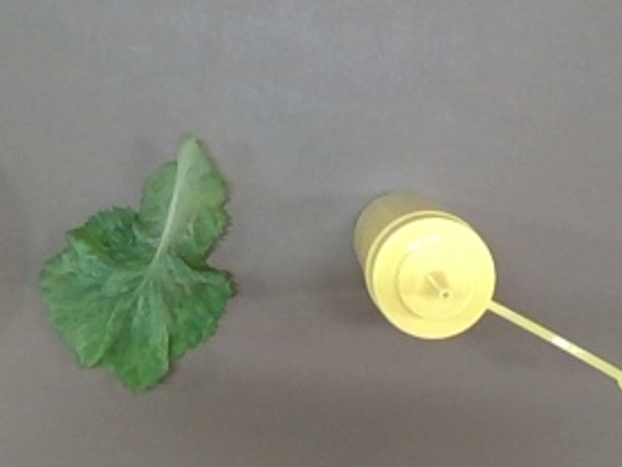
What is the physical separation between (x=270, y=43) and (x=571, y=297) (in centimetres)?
26.9

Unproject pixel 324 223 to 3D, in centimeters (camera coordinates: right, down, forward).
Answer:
(0.9, -0.7, 59.5)

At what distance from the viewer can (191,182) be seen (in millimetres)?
587

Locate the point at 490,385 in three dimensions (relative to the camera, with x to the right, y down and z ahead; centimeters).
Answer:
(12.4, 10.5, 60.6)

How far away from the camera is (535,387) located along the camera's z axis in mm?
606

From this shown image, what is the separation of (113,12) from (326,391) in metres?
0.297

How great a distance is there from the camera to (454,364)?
605 millimetres

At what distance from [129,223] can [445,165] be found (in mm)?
218

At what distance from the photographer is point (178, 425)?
610 millimetres

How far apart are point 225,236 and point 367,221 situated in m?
0.105

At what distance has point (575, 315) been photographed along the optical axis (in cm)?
60.1

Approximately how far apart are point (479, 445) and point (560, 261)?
0.458 feet

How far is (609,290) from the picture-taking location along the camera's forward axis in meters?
0.599

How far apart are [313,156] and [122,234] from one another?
140mm

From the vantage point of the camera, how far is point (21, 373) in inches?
23.89

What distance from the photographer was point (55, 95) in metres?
0.586

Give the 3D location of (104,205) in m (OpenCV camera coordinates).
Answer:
(-0.141, -0.019, 0.594)

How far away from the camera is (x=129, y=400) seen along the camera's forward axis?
1.997ft
